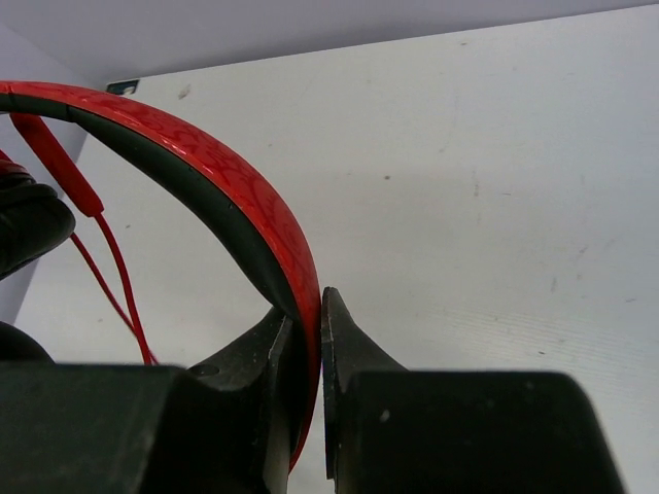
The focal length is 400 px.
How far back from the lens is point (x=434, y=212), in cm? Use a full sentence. The distance between the lens and point (x=434, y=212) is 48.0 cm.
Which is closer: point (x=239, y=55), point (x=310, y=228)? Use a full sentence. Comparing how far point (x=239, y=55) and point (x=310, y=228) are from the camera, the nearer is point (x=310, y=228).
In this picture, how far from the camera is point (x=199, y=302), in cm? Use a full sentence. Along the camera's viewing axis, point (x=199, y=302) is 59.6 cm out.
